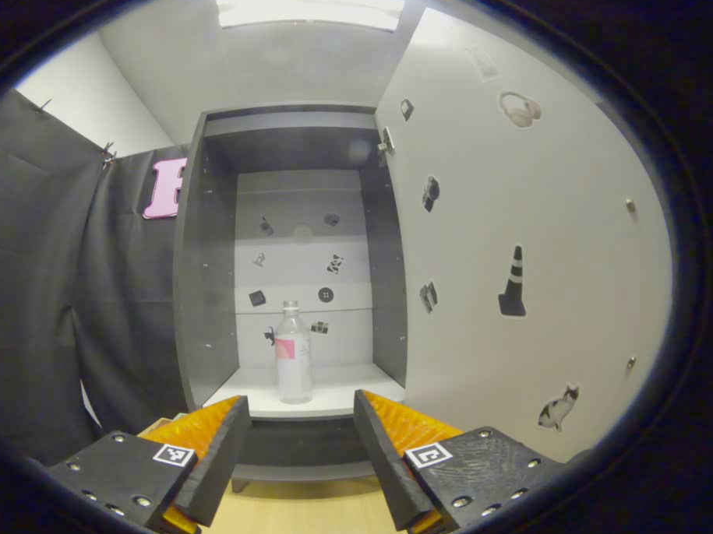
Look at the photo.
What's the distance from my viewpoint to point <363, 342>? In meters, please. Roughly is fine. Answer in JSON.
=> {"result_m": 0.66}
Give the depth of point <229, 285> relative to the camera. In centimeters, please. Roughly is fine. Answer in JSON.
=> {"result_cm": 57}
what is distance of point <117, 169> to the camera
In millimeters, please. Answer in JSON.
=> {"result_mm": 695}
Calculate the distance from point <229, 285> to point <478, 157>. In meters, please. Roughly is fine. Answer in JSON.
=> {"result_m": 0.60}
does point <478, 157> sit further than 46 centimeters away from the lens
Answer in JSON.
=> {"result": false}
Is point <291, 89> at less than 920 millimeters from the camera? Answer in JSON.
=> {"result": false}
